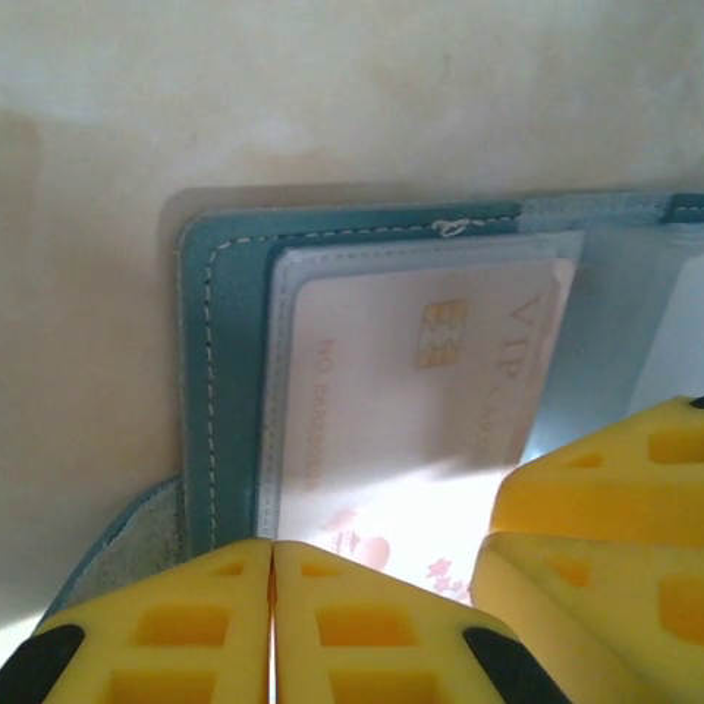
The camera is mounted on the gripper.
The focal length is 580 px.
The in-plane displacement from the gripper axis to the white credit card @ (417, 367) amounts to 23 mm right and 30 mm up.
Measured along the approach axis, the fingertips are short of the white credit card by 13 mm.
